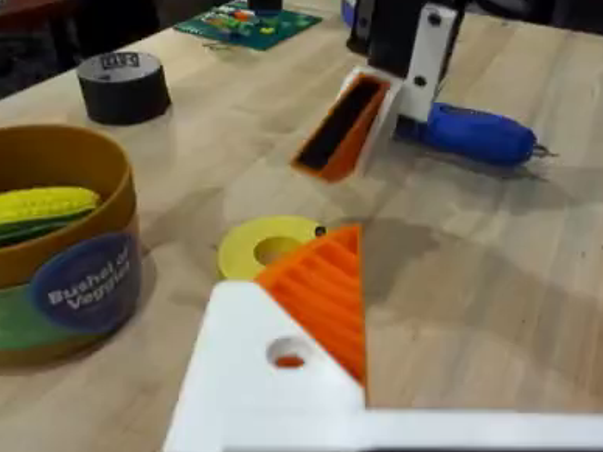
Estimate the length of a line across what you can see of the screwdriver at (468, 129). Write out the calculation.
Real size: about 4.6 cm
Endpoints: (461, 156), (474, 109)
Apparent size = sqrt((474 - 461)^2 + (156 - 109)^2) = 49 px
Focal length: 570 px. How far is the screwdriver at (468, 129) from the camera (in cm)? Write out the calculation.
Depth = focal length * real size / apparent size = 570 * 4.6 / 49 = 53.5 cm
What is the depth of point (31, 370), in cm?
34.0
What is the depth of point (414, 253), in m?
0.44
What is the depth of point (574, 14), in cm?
162.3
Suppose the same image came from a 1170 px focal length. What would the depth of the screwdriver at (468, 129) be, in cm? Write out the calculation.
Depth = focal length * real size / apparent size = 1170 * 4.6 / 49 = 109.8 cm
